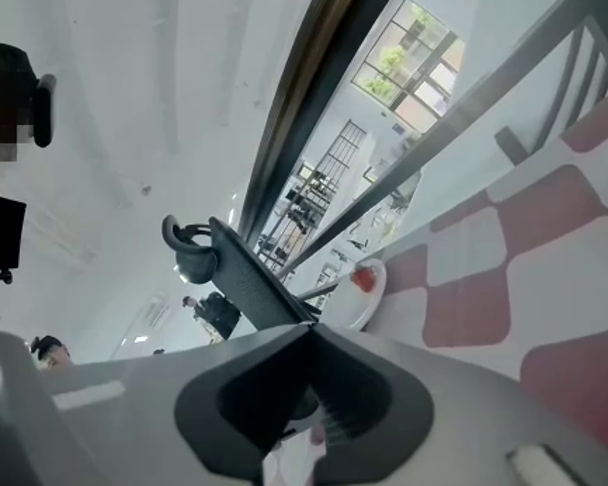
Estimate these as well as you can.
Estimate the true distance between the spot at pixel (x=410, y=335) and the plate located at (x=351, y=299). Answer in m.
0.165 meters
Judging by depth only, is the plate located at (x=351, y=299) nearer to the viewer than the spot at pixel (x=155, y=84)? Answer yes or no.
Yes
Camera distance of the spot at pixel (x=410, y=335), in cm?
20.5 centimeters
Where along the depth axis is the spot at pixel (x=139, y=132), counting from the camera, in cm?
267.6 centimeters
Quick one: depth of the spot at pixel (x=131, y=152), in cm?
275.3 centimeters
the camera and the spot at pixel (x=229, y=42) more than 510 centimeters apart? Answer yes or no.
No
